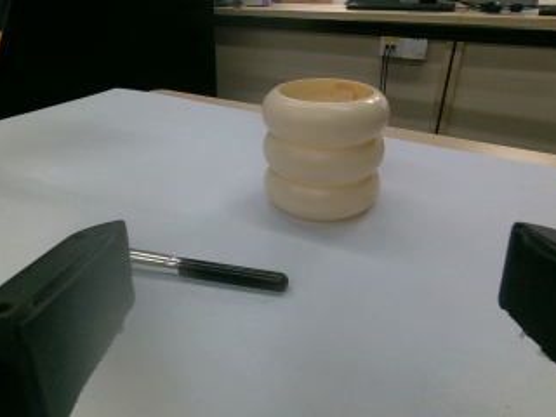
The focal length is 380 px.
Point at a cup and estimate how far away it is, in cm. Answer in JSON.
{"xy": [327, 148], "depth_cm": 28.0}
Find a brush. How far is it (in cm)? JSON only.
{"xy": [212, 270], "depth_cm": 25.1}
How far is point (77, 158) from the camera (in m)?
0.431
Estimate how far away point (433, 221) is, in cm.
31.8
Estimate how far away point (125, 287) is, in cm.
8.4
